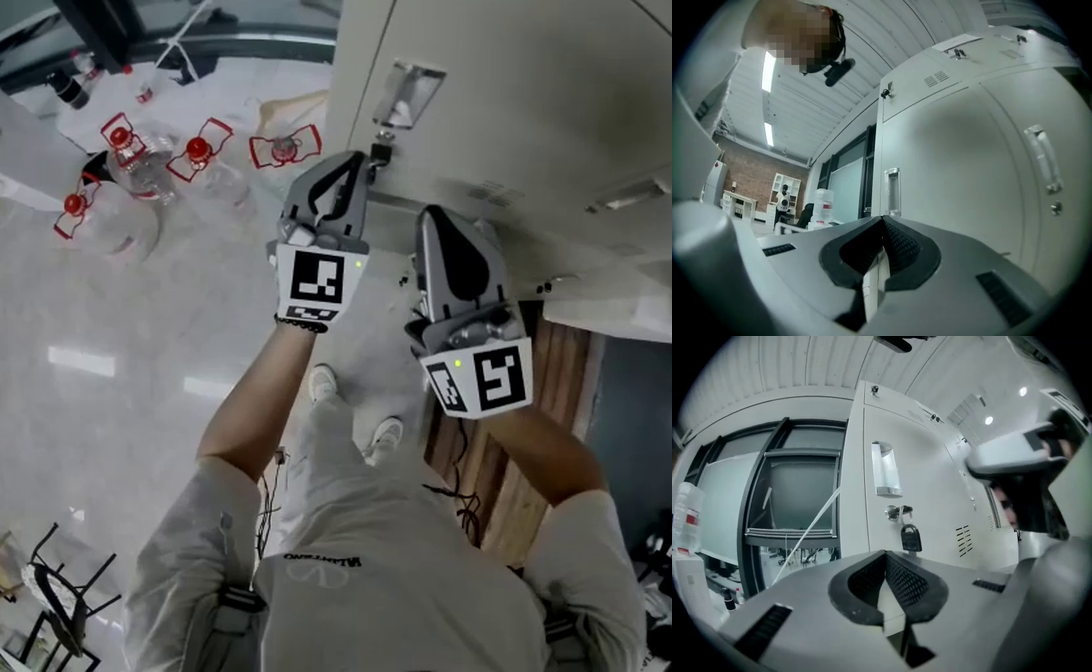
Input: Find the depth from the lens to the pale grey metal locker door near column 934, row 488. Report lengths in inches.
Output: 7.4
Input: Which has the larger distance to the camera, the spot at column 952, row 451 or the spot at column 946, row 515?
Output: spot at column 952, row 451
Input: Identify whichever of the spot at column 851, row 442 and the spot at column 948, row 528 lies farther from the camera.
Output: spot at column 948, row 528
